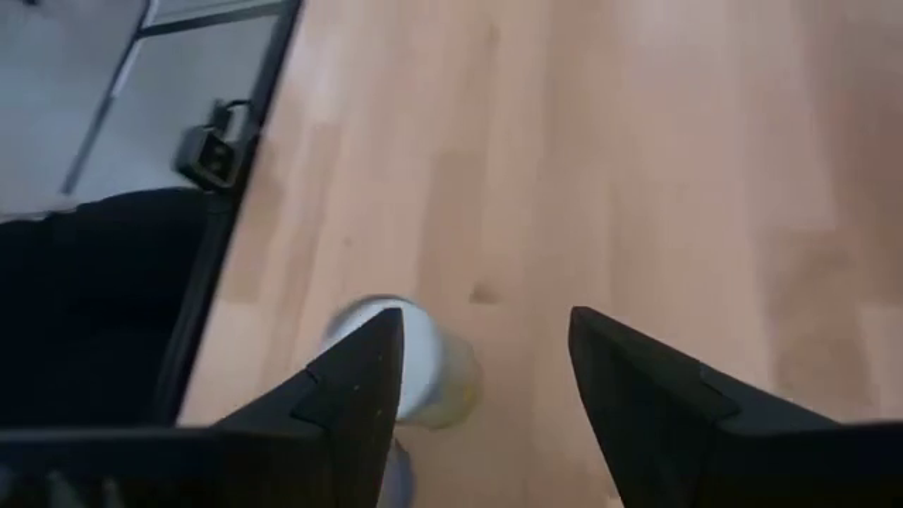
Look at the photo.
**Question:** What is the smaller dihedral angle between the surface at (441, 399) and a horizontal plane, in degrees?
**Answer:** 89

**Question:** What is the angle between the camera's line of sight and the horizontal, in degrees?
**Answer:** 63

